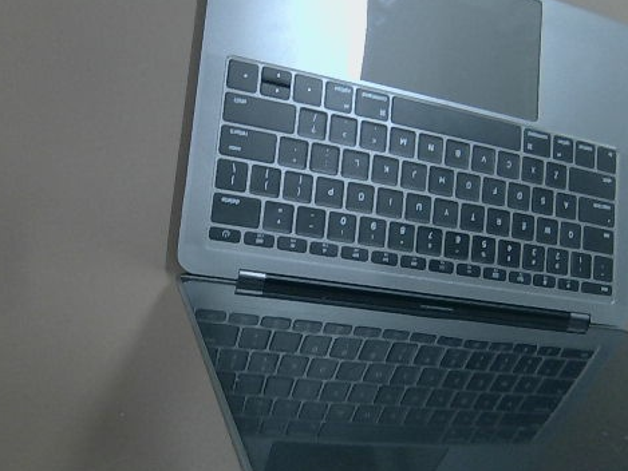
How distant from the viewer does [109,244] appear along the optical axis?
31.6 cm

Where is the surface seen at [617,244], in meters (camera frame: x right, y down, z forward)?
(0.205, 0.006, 0.428)

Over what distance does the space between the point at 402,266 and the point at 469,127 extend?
100mm

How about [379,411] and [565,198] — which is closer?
[379,411]

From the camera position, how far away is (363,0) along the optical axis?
1.239 ft

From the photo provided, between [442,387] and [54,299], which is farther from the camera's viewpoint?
[54,299]

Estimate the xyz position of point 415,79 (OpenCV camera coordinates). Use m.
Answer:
(0.061, -0.094, 0.384)

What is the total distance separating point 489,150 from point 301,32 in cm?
13.7

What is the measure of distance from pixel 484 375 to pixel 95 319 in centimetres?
18.8

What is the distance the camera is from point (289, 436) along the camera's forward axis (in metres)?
0.176

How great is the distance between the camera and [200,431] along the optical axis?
321mm

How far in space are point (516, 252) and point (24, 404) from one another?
0.294m

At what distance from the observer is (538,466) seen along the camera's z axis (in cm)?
19.2

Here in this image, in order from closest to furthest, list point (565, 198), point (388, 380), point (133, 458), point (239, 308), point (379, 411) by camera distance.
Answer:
1. point (379, 411)
2. point (388, 380)
3. point (239, 308)
4. point (133, 458)
5. point (565, 198)

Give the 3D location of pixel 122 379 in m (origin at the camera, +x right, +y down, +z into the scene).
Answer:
(-0.097, 0.073, 0.310)

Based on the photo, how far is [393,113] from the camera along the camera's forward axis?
374 mm

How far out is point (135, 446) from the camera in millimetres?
309

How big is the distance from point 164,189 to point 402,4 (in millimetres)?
186

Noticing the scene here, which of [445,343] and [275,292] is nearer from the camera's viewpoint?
[445,343]

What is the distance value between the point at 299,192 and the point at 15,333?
16.3 cm

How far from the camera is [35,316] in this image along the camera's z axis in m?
0.299

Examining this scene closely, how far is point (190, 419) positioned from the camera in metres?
0.320

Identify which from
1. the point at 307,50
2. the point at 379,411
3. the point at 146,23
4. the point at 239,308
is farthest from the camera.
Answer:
the point at 307,50
